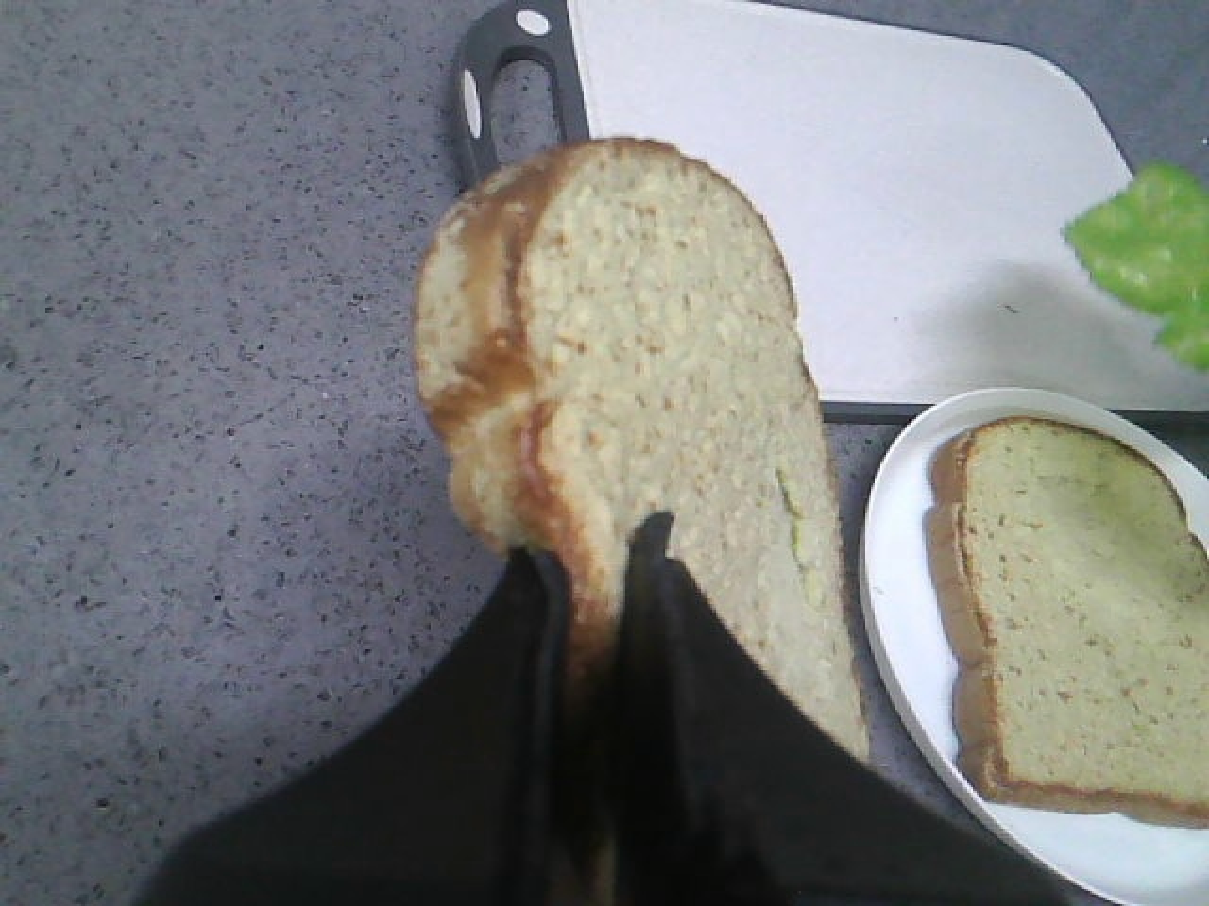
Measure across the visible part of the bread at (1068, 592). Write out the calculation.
Actual span ~ 14.4 cm
Edge pixels: (1068, 425), (1068, 810)
Span in pixels = 810 - 425 = 385 px
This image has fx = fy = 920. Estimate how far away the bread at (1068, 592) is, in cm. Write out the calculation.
Distance from the camera = focal length * actual span / span in pixels = 920 * 14.4 / 385 = 34.4 cm
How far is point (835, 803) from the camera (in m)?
0.068
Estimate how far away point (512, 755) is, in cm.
7.1
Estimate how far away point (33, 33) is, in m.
0.344
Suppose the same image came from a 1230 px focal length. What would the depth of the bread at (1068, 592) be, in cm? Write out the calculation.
Distance from the camera = focal length * actual span / span in pixels = 1230 * 14.4 / 385 = 46.0 cm
